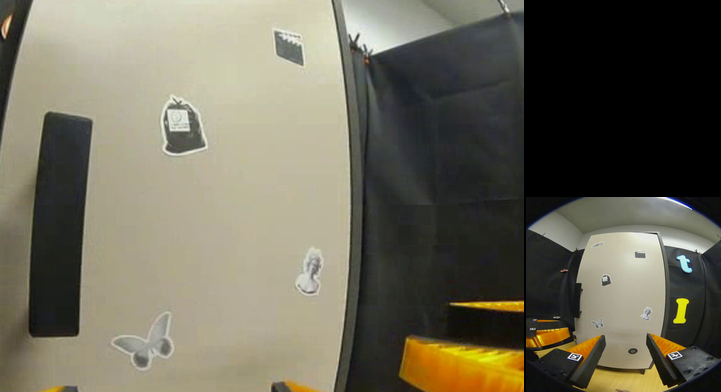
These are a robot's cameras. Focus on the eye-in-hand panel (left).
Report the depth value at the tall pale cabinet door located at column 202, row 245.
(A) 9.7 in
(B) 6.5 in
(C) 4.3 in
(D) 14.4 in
(D)
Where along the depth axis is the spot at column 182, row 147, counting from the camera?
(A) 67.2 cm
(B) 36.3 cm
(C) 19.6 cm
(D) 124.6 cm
(B)
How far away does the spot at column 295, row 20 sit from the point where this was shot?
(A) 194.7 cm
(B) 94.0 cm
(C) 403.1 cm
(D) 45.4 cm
(D)
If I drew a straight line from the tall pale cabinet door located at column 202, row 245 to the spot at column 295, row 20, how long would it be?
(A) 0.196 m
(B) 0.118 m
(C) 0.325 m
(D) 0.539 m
(C)
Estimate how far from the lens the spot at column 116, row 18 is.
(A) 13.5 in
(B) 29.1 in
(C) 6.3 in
(A)
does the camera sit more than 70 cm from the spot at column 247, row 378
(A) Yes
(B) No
(B)
